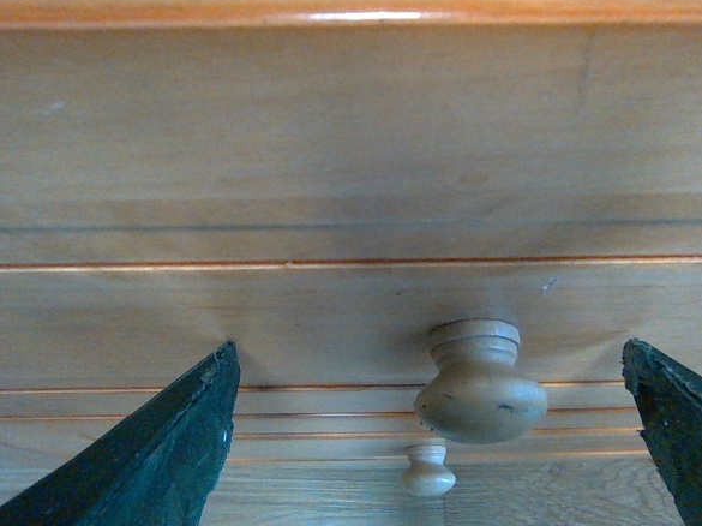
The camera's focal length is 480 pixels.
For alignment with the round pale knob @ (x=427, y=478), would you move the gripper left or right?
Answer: right
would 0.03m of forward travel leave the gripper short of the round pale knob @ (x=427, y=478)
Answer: yes
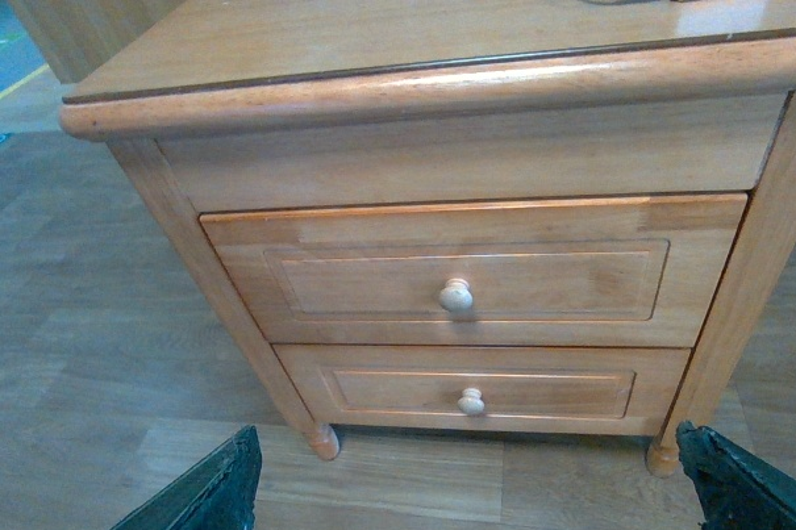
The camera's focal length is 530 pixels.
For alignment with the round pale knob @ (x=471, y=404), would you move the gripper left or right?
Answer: right
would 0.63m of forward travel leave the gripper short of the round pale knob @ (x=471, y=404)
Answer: no
